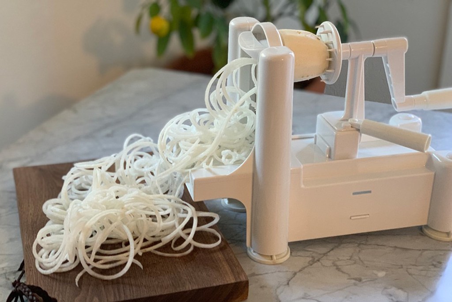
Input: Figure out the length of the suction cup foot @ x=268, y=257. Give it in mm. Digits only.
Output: 41
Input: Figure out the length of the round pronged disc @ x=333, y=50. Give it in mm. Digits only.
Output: 60
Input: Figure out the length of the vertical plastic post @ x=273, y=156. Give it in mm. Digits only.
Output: 208
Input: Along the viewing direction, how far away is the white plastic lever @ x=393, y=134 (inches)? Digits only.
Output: 33.1
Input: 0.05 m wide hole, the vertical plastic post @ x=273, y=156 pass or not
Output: Yes
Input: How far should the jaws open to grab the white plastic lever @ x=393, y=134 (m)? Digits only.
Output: 0.016
